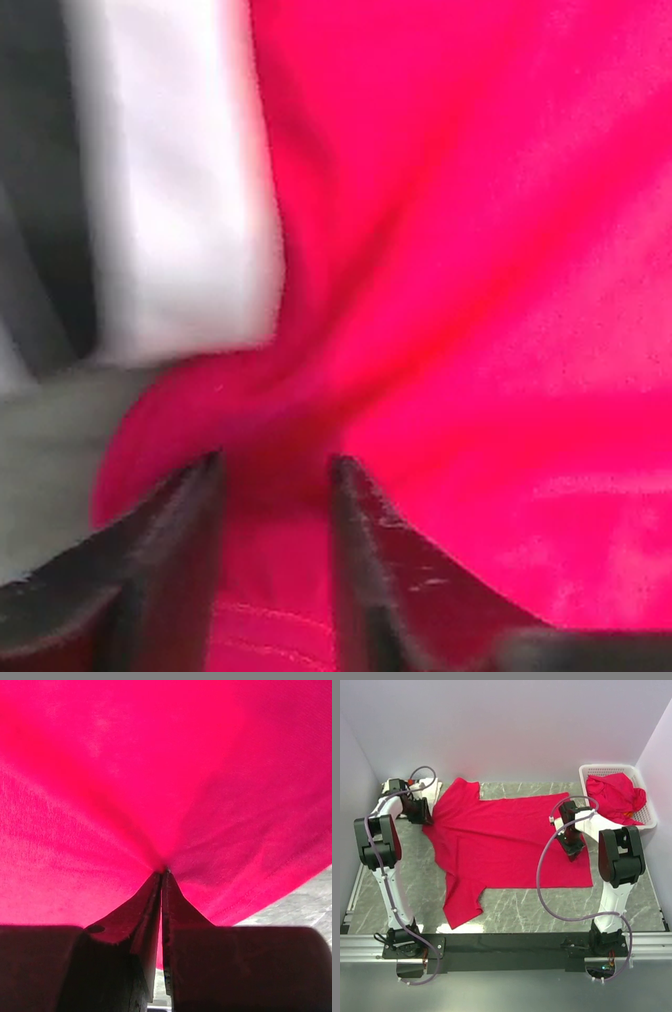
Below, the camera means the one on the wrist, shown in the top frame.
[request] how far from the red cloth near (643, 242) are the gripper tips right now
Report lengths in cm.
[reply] 8.2
